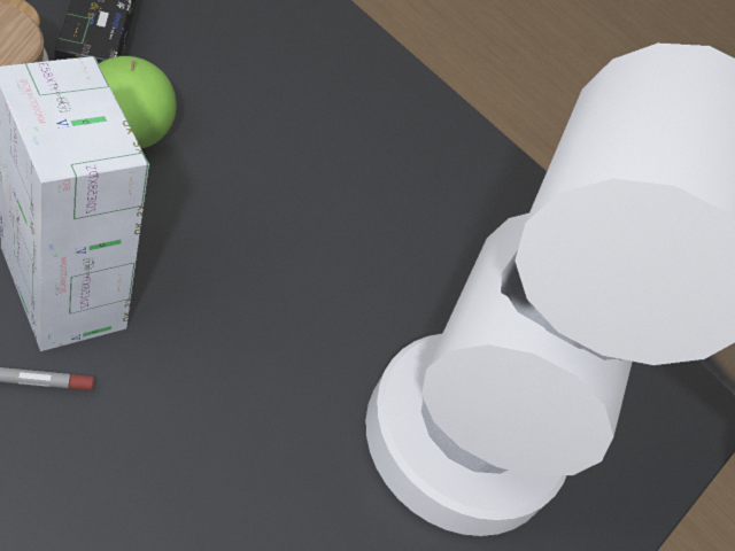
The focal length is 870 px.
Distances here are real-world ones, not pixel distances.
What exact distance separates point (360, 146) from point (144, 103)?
0.670ft

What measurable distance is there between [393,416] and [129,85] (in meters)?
0.312

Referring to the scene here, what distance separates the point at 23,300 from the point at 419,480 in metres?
0.285

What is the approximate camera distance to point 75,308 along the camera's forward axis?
1.794ft

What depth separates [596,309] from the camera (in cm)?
40.6

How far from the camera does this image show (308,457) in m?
0.577

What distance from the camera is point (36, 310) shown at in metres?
0.545

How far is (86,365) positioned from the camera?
22.47 inches

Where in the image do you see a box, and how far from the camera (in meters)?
[69, 199], 0.465 meters

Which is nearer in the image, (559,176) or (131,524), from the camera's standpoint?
(559,176)

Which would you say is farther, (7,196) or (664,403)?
(664,403)

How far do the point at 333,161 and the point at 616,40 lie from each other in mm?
2084

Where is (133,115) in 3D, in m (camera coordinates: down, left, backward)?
(-0.119, 0.174, -0.649)

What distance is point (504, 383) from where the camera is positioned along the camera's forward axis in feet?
1.533

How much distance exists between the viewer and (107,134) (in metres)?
0.477

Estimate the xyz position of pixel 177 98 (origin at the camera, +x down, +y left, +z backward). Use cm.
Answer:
(-15.2, 16.3, -74.7)

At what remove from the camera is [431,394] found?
1.634 ft
